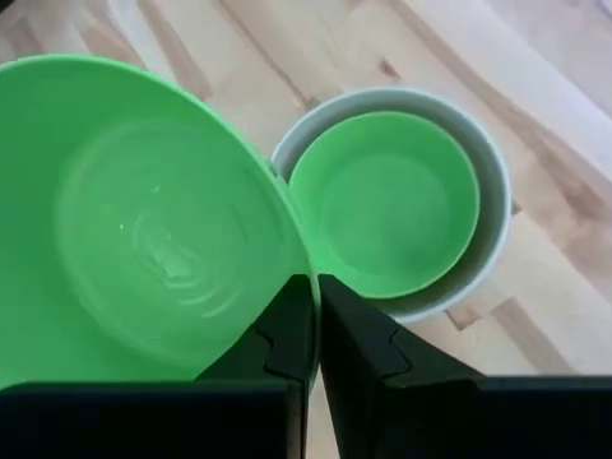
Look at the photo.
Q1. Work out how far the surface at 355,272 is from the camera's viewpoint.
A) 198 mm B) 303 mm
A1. B) 303 mm

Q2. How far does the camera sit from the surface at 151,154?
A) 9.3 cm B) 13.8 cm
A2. B) 13.8 cm

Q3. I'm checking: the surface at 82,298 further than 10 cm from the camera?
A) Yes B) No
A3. A) Yes

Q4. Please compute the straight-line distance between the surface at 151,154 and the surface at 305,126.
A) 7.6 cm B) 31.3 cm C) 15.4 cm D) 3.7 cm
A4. C) 15.4 cm

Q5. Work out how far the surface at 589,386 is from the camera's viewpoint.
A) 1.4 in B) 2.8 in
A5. A) 1.4 in

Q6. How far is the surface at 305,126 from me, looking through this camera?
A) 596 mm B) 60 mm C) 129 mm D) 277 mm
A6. D) 277 mm

